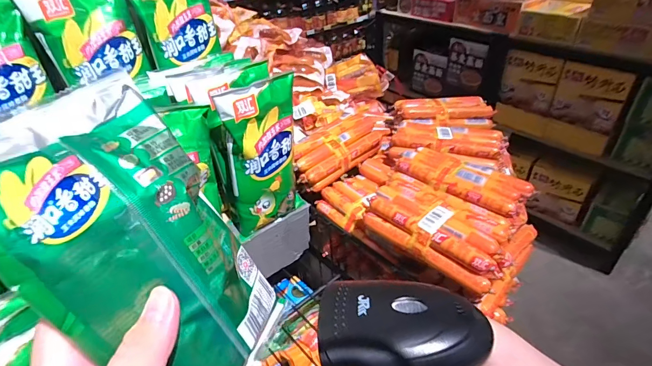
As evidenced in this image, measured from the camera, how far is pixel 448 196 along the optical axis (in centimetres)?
45.6

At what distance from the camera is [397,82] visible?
7.525 ft

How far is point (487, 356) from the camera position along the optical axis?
0.193 metres

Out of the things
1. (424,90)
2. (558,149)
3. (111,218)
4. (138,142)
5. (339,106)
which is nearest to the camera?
(111,218)

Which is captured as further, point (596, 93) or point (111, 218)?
point (596, 93)

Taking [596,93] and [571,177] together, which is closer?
[596,93]

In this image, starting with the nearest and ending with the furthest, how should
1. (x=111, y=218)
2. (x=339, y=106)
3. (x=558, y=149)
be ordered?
(x=111, y=218) < (x=339, y=106) < (x=558, y=149)

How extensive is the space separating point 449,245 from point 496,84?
166.3 centimetres

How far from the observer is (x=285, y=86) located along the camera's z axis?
1.417ft

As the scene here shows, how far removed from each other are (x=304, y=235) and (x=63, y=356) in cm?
41.1

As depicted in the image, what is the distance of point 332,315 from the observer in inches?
7.76

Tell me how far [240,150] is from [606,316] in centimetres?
176.9

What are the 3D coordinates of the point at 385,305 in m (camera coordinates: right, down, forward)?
(0.032, 0.067, 0.200)

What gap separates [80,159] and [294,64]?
2.072ft

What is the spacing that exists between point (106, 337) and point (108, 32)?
383 mm

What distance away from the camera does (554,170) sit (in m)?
1.817

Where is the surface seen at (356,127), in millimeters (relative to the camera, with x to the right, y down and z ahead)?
(49, -88, 583)

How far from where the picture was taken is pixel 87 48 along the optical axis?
41.0cm

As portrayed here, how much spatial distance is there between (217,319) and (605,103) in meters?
1.792

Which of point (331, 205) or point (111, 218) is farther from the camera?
point (331, 205)

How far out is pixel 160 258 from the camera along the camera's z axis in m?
0.182

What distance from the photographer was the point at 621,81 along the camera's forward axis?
138.9 centimetres

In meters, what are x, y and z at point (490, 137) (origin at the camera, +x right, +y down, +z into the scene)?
(0.247, -0.068, 0.551)
